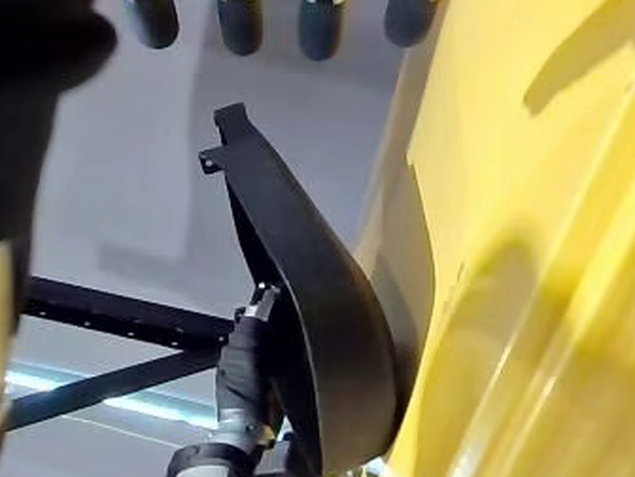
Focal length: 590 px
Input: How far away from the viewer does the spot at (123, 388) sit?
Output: 0.653 metres, roughly.
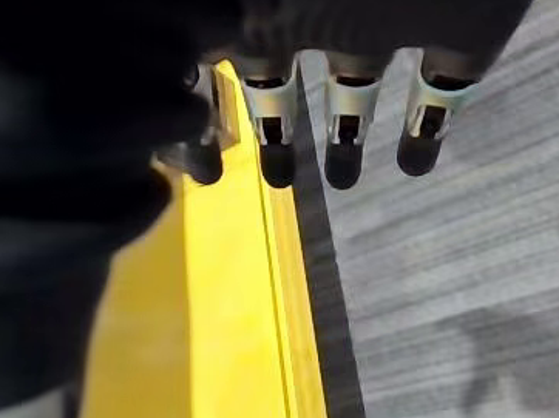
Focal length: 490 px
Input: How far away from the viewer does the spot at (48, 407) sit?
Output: 0.093 metres, roughly.
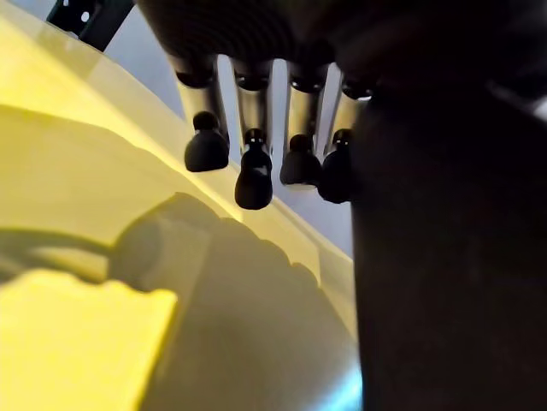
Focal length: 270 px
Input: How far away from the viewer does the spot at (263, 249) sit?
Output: 0.186 metres, roughly.
